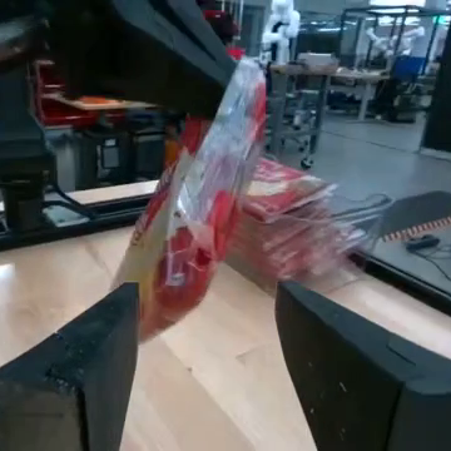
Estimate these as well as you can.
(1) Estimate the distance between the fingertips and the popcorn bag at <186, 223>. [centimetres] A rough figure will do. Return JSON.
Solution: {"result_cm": 3}
